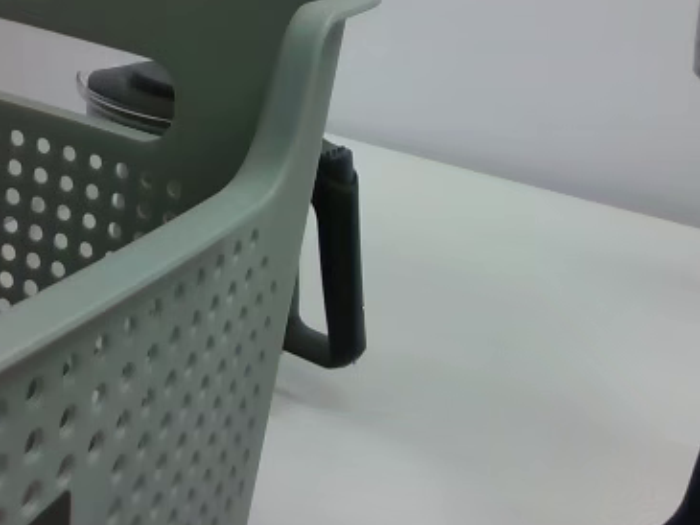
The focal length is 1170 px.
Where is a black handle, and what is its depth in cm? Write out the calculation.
Position in the image: (334, 198)
Edges: (320, 364), (357, 174)
Size in the image = √((357 - 320)² + (364 - 174)²) = 194 px
Physical size ≈ 8.1 cm
Depth = focal length · physical size / size in the image = 1170 · 8.1 / 194 = 48.9 cm
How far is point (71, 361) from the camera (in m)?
0.204
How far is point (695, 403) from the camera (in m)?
0.551
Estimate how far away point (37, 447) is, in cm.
20.0
